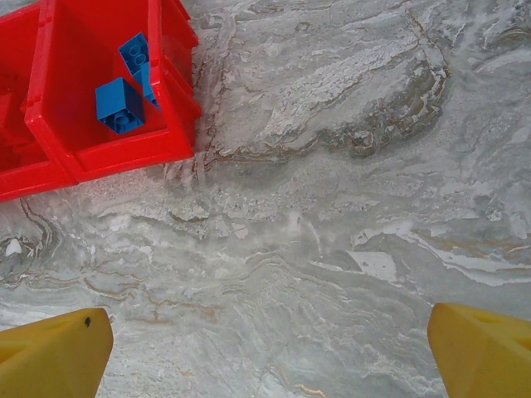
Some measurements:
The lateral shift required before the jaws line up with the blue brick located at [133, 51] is 13.6 cm left.
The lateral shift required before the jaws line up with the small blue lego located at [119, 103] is 14.0 cm left.
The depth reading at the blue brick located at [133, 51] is 33.0 cm.
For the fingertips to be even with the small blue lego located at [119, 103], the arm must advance 24.6 cm.
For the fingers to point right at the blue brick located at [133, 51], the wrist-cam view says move up.
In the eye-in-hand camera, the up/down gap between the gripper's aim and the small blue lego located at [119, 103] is 2.4 cm up.
